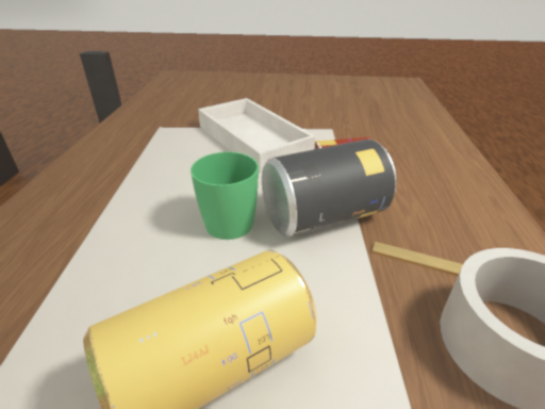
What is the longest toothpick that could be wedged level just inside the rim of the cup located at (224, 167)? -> 5.7 centimetres
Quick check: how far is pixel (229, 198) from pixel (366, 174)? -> 12.2 centimetres
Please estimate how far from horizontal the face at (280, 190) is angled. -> 89°
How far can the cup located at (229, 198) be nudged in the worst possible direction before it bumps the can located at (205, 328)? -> 6.7 centimetres
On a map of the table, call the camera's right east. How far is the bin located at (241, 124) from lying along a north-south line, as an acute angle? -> 35°
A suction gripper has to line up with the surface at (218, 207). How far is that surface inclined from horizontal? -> 85°
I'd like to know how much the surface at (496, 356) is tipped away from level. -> 90°
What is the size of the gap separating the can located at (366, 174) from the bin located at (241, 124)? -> 6.8 centimetres
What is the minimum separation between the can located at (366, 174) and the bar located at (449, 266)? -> 2.7 centimetres
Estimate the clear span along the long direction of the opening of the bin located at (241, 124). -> 16.1 centimetres
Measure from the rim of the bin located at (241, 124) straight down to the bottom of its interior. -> 2.3 centimetres
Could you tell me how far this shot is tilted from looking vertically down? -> 54°
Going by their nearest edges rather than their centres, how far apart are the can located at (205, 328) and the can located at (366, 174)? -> 5.5 centimetres
